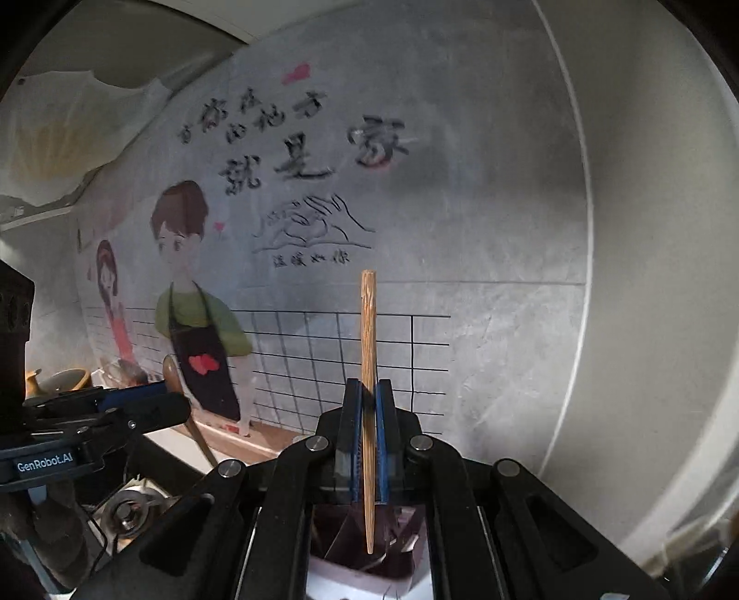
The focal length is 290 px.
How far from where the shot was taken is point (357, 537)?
9.90 inches

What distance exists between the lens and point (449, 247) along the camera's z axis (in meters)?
0.250

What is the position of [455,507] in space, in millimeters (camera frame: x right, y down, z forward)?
(20, 44, 51)

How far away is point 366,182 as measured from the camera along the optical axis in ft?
0.829

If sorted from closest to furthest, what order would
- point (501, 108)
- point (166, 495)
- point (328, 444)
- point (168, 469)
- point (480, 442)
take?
point (328, 444) < point (501, 108) < point (480, 442) < point (166, 495) < point (168, 469)

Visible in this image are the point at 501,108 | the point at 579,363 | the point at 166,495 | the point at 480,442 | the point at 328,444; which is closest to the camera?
the point at 328,444

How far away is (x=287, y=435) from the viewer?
0.407 metres

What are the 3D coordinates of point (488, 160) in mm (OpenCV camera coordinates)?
(108, -138, 212)

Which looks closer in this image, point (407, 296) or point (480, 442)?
point (407, 296)

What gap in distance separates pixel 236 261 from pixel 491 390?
339 millimetres

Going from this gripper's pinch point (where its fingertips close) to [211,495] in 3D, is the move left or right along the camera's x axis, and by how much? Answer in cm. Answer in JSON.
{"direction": "left", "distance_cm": 4.1}

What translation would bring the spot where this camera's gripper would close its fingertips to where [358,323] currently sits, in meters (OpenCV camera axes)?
(-0.011, -0.026, 0.175)

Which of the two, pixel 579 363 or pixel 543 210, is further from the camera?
pixel 579 363

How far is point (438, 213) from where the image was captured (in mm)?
244

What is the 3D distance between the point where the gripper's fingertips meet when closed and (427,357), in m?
0.175

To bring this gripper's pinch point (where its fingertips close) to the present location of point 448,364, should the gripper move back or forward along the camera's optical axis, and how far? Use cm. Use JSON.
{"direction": "forward", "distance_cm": 15.9}

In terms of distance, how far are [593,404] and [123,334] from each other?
0.902 meters

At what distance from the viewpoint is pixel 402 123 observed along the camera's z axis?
0.222 m

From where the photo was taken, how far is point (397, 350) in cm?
30.1

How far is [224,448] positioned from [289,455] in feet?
1.754

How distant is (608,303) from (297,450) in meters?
0.253

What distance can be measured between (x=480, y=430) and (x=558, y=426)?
10.2 cm

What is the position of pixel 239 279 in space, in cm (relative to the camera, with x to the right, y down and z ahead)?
(-16.4, -4.4, 33.7)

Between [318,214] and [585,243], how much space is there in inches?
10.61

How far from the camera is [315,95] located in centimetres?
23.3

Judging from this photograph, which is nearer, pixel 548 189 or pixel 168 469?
pixel 548 189

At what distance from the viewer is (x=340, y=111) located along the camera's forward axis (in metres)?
0.234
